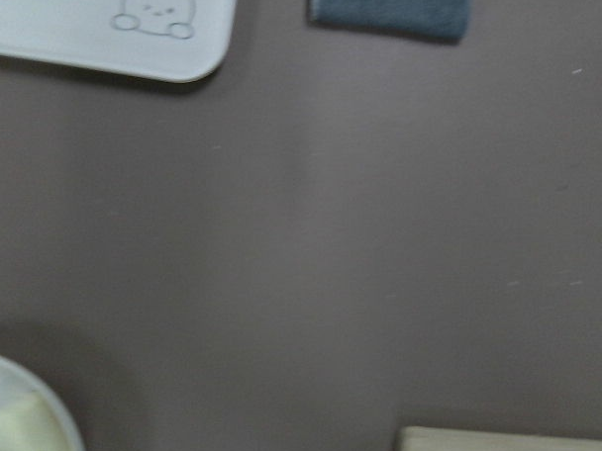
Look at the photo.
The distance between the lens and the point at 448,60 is thirty-five centimetres.
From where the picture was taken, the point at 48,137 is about thirty-four centimetres away.
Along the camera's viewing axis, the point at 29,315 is thirty-three centimetres out.
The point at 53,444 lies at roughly thirty-two centimetres from the camera.
